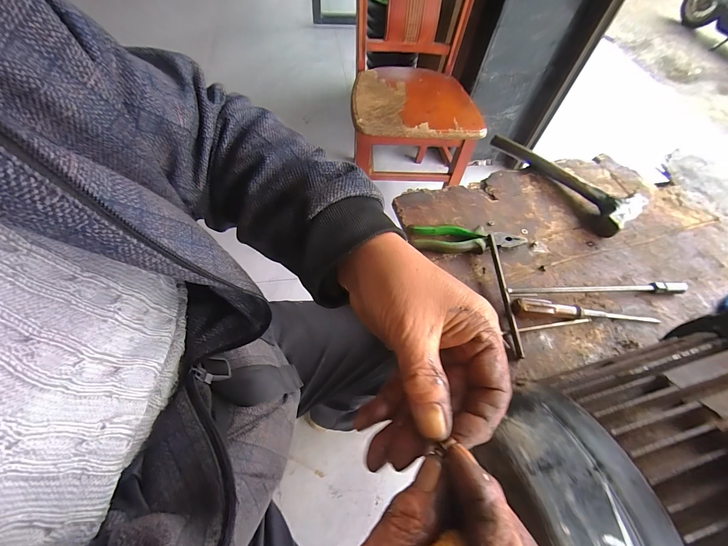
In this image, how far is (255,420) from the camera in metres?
0.32

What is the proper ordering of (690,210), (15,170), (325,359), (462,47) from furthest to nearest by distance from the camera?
(462,47), (690,210), (325,359), (15,170)

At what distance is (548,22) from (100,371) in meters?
1.49

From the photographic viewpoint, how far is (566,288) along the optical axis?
1.600ft

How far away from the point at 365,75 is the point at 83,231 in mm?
1274

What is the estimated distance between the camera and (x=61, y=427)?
167 mm

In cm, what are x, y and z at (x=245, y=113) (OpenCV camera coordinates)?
(-10.8, -14.5, 29.0)

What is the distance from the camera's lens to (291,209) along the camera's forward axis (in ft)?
0.80

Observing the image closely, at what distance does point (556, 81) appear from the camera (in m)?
1.21

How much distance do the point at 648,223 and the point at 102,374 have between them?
0.80 metres

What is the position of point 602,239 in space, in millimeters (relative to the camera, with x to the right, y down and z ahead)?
(419, -60, 559)

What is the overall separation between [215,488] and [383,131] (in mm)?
994

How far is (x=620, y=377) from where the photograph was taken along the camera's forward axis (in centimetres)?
27.4

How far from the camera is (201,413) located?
235 mm

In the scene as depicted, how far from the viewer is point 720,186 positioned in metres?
0.64

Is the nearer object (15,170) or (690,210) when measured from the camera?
(15,170)

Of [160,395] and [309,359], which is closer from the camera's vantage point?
[160,395]

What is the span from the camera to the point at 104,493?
181 mm

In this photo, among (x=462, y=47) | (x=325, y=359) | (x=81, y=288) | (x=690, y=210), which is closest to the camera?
(x=81, y=288)

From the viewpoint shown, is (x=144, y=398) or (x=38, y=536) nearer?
(x=38, y=536)

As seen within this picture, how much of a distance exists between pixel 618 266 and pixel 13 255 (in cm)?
70.5

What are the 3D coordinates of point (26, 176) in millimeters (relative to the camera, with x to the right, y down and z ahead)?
(-125, -36, 118)

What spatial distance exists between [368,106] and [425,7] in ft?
1.14
